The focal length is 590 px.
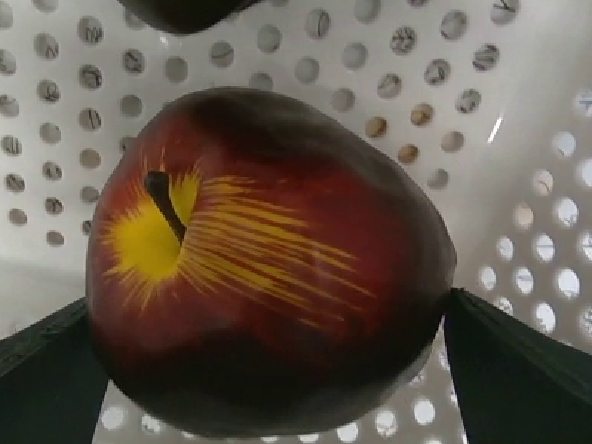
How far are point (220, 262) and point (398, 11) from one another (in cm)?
7.8

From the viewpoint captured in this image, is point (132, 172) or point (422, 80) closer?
point (132, 172)

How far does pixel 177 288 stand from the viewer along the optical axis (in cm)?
10.0

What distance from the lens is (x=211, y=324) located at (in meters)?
0.097

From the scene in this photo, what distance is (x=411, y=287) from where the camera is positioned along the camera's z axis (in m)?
0.108

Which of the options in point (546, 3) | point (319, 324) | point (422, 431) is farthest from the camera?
point (422, 431)

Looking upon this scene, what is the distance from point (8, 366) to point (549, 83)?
134 mm

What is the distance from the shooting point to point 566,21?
0.137 metres

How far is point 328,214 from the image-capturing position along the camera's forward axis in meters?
0.100

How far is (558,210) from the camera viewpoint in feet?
0.469

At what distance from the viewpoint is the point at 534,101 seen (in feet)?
0.485

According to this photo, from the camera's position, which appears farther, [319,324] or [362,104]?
[362,104]

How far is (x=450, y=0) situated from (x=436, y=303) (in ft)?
0.232

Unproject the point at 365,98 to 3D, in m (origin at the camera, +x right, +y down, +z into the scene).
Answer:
(0.018, -0.031, 0.150)

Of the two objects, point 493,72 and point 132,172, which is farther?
point 493,72

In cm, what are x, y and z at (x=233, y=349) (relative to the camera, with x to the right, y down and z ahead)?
(-1.0, 2.1, 9.7)

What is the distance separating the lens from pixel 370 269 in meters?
0.102

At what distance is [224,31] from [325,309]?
0.250 feet

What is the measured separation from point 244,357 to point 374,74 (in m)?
0.082

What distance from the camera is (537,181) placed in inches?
5.93

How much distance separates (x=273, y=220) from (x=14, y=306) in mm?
117

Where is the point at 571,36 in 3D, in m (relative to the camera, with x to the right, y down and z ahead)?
(0.065, -0.044, 0.137)

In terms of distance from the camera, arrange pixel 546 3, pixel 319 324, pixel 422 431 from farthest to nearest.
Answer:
1. pixel 422 431
2. pixel 546 3
3. pixel 319 324
